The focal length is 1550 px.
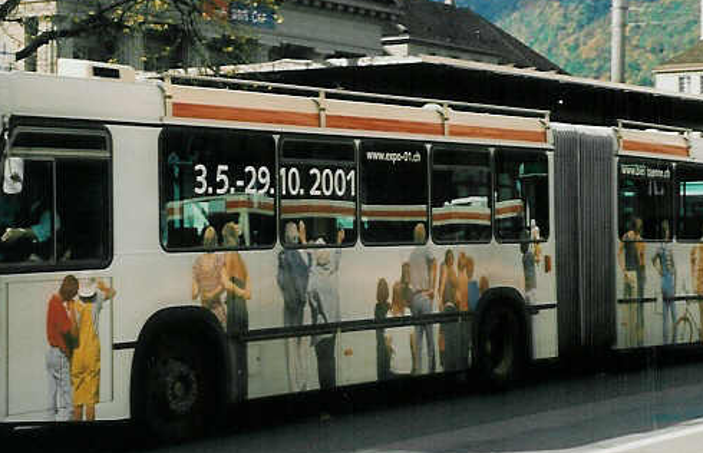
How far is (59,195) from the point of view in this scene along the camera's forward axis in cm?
1149

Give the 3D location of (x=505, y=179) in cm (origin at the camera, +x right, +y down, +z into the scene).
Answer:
(170, -51, 1711)

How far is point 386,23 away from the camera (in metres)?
56.1

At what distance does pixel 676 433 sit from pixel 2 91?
20.2 ft

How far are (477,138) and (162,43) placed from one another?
15573 mm

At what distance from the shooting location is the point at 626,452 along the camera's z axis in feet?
38.9

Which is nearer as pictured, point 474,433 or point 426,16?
point 474,433

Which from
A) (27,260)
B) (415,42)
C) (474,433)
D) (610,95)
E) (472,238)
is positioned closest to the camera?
(27,260)

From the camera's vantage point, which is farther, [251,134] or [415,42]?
[415,42]

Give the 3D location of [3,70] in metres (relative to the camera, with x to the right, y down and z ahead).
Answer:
(-2.57, -1.15, 11.40)

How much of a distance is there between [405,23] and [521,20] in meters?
26.7

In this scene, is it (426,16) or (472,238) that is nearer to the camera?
(472,238)

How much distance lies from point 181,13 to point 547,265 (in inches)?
234

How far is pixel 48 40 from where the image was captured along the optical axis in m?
18.8

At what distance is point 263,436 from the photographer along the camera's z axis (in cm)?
1329

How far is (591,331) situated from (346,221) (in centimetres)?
529

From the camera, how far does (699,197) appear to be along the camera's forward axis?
2115 centimetres

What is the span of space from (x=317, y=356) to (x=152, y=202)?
2.61 metres

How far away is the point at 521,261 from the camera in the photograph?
56.8 feet

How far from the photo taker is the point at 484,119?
1681cm

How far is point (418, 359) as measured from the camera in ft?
50.8

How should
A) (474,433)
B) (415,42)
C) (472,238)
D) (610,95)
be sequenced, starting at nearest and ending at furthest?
(474,433) < (472,238) < (610,95) < (415,42)

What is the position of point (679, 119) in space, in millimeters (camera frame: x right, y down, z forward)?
(6461, -2109, 30716)
